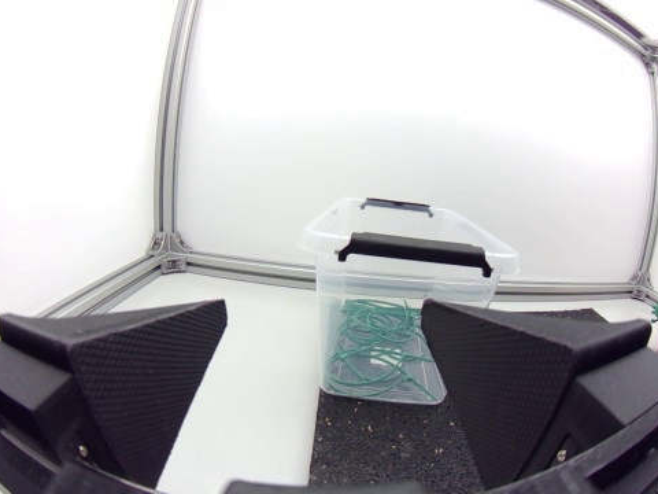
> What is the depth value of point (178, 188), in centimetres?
61.9 centimetres
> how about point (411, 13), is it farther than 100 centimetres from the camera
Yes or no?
no
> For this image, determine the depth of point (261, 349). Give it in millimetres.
399 millimetres
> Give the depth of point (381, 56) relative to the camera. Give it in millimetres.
530 millimetres
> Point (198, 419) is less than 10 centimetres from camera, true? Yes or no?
no
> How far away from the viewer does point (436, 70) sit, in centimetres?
53.1 centimetres
